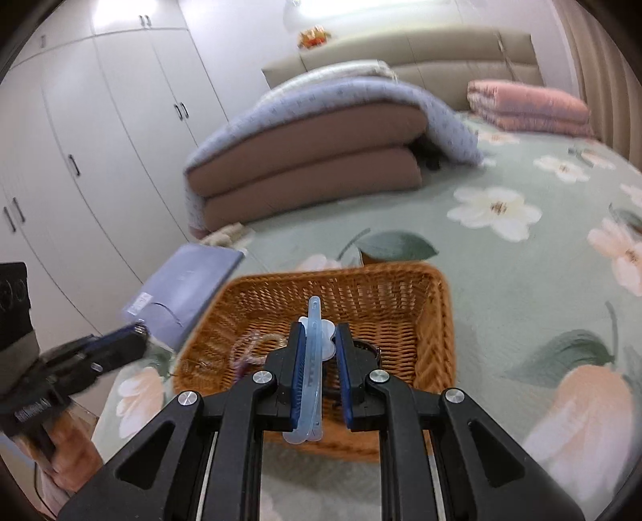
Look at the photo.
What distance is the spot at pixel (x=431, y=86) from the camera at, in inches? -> 40.4in from the camera.
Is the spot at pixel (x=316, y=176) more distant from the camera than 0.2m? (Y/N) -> Y
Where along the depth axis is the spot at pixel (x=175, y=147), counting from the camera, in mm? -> About 1193mm.
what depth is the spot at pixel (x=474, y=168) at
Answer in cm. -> The depth is 50.5cm.
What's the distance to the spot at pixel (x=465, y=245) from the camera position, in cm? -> I'd estimate 32.5cm.
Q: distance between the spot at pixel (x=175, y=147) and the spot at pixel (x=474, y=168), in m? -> It's about 1.534m.
